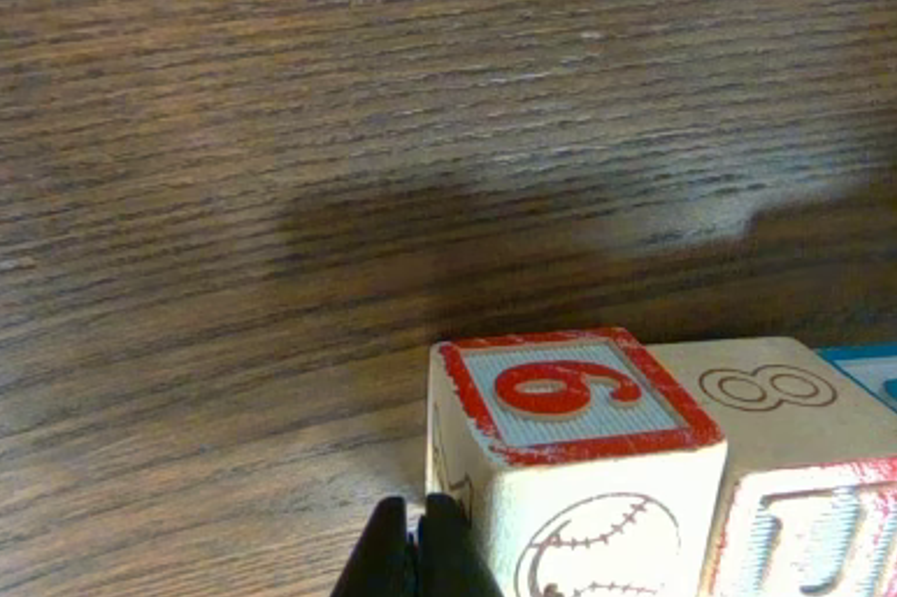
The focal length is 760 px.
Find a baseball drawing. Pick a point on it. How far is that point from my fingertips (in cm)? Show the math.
Where the fingertips would meet: at (417, 536), depth ≈ 9.5 cm
Baseball drawing: at (596, 565), depth ≈ 8.5 cm
Forward = object depth - fingertip depth = 8.5 - 9.5 = -1.0 cm
Right of the fingertips ≈ 2.0 cm
Down from the fingertips ≈ 0.0 cm
Total distance = sqrt(forward^2 + right^2 + down^2) = sqrt((-1.0)^2 + 2.0^2 + 0.0^2) = 2.2 cm
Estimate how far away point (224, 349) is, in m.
0.096
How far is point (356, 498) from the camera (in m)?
0.111
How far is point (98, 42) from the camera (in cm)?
7.9
